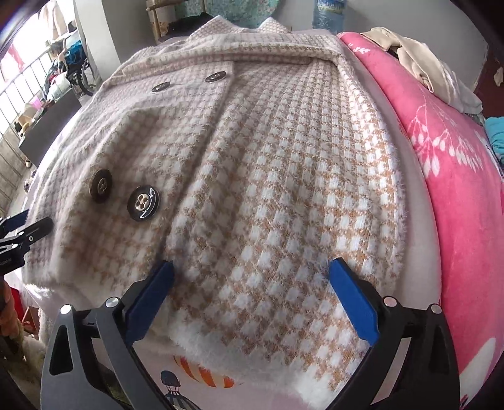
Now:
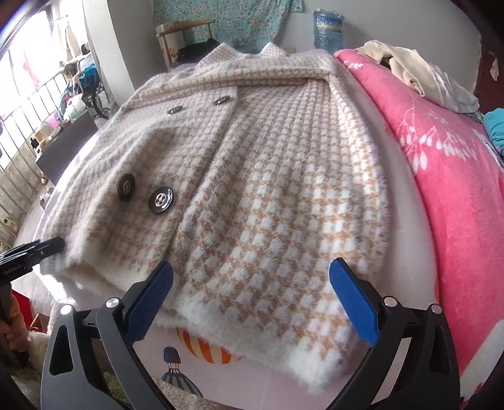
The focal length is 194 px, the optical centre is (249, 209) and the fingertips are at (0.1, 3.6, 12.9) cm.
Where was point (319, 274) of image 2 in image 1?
[330, 296]
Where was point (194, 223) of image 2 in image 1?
[185, 239]
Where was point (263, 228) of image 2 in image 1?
[270, 245]
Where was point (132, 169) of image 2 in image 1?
[108, 162]
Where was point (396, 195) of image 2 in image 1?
[411, 205]
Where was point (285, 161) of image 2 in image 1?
[294, 156]
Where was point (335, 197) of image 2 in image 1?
[352, 207]
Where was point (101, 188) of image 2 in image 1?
[74, 188]
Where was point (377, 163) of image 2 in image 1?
[396, 168]
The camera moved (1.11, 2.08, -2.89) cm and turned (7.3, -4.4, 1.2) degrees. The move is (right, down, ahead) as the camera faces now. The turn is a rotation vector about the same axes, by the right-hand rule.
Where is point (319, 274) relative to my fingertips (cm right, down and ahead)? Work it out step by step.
In image 1: (330, 296)
Lens distortion: too large to triangulate
Depth by eye ≈ 11.2 cm
Right of the camera ≈ 4.4 cm
Down from the camera ≈ 4.1 cm
From the fingertips = (right, down, depth) - fingertips = (4.4, 4.1, 11.2) - (0.1, 3.6, 12.9) = (4.3, 0.5, -1.7) cm
Is that point where the fingertips would close? maybe
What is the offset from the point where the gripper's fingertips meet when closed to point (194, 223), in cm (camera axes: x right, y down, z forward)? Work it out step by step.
In image 1: (185, 239)
Lens distortion: small
Without the rotation = (185, 239) rotated by (-7.3, 4.4, -1.2) degrees = (200, 265)
Shift in y = 265 - 223 = 42 px
Pixels from centre = 265 - 209 = 56 px
Depth = (focal length · move down - pixels from centre · move ahead) / shift = (194 · 2.08 - 56 · (-2.89)) / 42 = (403.52 - (-161.84)) / 42 = 565.36 / 42 = 13.5 cm
Right of the camera ≈ -4.0 cm
Down from the camera ≈ 1.0 cm
From the fingertips = (right, down, depth) - fingertips = (-4.0, 1.0, 13.5) - (0.1, 3.6, 12.9) = (-4.1, -2.6, 0.6) cm
Is that point where the fingertips would close? no
